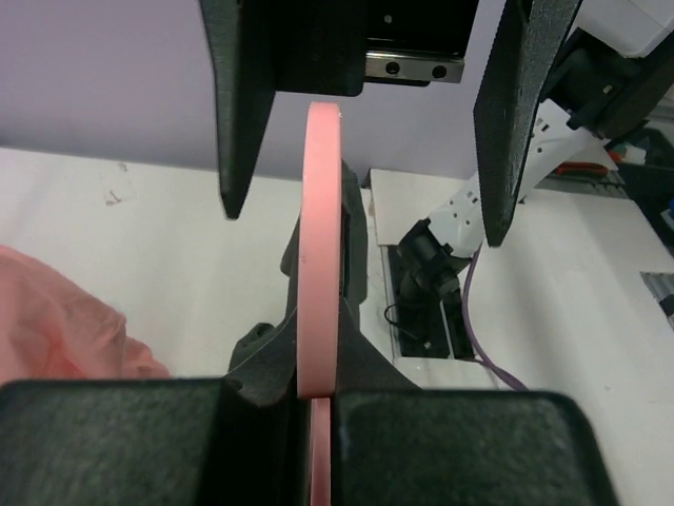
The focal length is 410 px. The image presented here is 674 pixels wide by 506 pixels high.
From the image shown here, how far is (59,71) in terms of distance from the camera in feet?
2.103

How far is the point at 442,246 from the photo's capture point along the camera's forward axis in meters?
0.513

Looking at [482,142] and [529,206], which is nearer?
[482,142]

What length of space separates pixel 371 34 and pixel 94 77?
2.161ft

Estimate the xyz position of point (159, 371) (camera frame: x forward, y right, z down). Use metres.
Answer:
(0.496, -0.224, 0.140)

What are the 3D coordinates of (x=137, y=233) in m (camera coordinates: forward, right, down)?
(0.630, -0.319, -0.035)

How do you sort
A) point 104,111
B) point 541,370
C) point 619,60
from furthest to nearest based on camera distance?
point 104,111 → point 541,370 → point 619,60

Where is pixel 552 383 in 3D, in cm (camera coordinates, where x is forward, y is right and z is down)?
(59.3, 30.4, 18.5)

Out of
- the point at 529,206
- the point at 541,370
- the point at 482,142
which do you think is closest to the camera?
the point at 482,142

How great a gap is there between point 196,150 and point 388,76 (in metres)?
0.662

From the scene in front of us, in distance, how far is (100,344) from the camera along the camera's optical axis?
1.126ft

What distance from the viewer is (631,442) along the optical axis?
22.01 inches

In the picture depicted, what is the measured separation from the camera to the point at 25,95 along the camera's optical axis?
66.9cm

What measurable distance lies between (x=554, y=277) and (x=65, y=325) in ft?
2.367

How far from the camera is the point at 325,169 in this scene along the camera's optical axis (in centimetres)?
8.0

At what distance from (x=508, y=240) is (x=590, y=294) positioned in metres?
0.167

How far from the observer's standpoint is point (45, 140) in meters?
0.731

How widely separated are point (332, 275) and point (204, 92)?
2.302 feet

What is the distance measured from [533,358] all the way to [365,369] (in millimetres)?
613

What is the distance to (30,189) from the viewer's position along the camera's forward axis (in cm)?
64.5

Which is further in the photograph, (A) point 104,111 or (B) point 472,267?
(A) point 104,111

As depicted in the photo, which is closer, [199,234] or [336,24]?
[336,24]

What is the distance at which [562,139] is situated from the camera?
0.414 meters
